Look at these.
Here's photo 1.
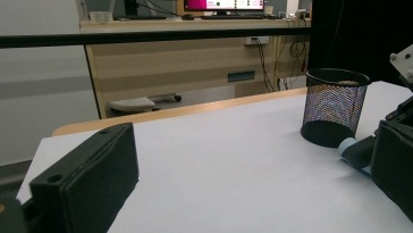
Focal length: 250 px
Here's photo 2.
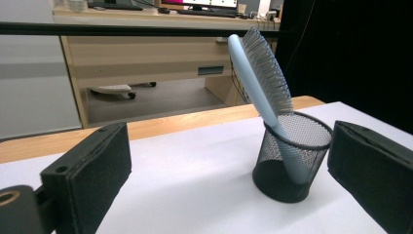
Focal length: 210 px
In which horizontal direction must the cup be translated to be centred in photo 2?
left
